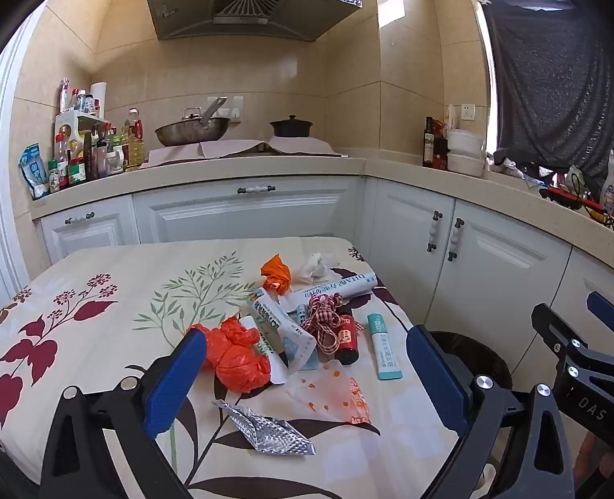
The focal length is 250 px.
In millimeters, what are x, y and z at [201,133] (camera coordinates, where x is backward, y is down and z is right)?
(-781, -431, -386)

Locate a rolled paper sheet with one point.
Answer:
(335, 287)

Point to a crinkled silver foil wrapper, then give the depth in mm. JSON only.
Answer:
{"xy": [268, 427], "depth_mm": 141}

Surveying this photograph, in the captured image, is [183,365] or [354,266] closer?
[183,365]

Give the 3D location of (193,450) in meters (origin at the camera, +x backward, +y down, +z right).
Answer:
(-0.124, 0.149, -0.085)

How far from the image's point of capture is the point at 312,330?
0.236m

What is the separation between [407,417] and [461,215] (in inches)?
21.92

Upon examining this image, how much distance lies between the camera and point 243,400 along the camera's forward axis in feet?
0.581

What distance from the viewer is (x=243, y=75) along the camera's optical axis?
1.037 metres

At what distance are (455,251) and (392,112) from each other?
0.686 metres

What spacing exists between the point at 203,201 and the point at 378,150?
724 millimetres

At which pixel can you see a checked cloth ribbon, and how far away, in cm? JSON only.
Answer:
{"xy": [324, 317], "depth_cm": 23.6}

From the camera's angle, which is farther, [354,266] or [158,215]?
[158,215]

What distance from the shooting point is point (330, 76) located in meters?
1.156

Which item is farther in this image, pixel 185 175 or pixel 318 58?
pixel 318 58

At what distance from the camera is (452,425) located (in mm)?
57

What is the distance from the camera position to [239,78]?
40.83 inches

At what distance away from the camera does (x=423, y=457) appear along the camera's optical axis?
120mm

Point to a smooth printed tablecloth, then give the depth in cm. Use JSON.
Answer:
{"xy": [100, 313], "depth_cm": 25.8}

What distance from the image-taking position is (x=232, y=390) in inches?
6.89

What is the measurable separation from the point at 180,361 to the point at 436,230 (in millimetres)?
688
